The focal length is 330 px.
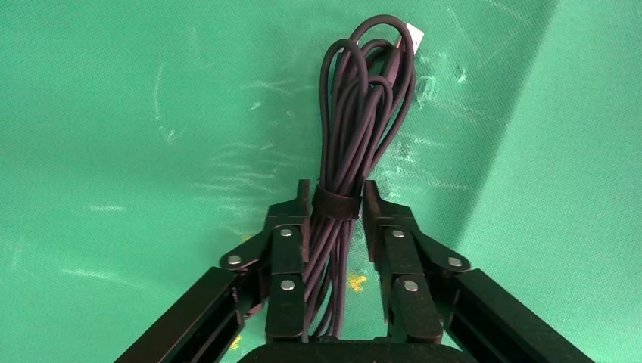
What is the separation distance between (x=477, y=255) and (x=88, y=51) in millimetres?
236

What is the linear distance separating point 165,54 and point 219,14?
0.034 meters

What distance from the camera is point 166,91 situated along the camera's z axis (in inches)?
6.66

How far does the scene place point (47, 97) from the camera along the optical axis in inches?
6.61

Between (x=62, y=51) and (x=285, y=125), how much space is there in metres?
0.118

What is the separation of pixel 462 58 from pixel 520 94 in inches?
1.46

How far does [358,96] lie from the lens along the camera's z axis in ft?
0.487

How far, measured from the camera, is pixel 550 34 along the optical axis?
16.9 cm

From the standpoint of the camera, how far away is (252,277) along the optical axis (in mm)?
108

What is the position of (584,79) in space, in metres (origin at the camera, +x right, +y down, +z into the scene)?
(0.139, -0.057, 0.173)

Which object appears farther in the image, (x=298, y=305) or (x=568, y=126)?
(x=568, y=126)

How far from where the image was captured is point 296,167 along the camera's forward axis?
0.177 meters

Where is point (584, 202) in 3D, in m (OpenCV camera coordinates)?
(0.150, 0.010, 0.186)

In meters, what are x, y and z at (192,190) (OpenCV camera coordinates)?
(-0.070, 0.003, 0.178)

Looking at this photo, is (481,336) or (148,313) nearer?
(481,336)

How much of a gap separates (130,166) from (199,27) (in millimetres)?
81

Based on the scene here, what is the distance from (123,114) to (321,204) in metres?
0.114

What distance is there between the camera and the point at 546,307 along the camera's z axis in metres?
0.197

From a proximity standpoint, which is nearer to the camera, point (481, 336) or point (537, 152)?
point (481, 336)

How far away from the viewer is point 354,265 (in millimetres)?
189

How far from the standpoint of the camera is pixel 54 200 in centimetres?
17.8
